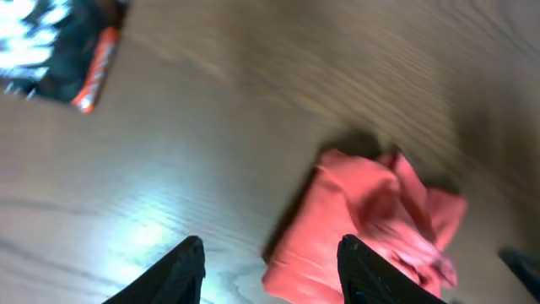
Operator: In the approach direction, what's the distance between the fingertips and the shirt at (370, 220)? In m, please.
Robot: 0.141 m
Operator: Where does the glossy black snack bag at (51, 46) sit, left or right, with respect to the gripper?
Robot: left
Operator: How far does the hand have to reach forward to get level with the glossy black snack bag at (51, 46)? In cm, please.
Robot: 16.9 cm
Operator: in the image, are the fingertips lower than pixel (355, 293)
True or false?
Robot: false
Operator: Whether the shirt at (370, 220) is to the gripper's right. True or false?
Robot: true
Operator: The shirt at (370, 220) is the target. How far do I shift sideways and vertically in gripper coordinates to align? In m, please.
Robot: 0.097 m right, 0.106 m down
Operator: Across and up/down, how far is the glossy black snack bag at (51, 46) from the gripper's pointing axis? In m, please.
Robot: 0.183 m left, 0.052 m up
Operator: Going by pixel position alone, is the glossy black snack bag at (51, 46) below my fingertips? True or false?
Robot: false
